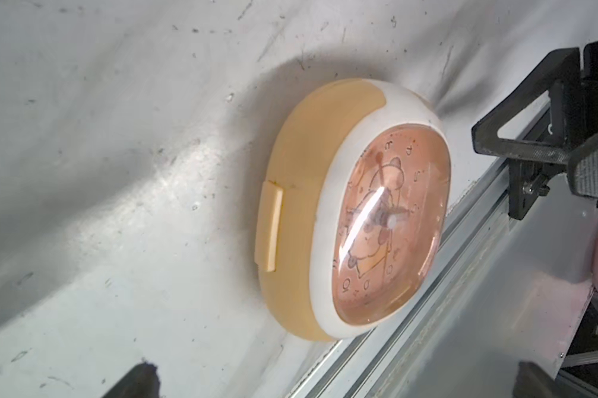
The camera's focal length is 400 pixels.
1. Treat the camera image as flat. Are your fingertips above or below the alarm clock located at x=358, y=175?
Below.
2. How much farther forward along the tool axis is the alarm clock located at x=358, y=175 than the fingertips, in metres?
Approx. 0.064 metres.
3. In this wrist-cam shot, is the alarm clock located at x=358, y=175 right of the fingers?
Yes
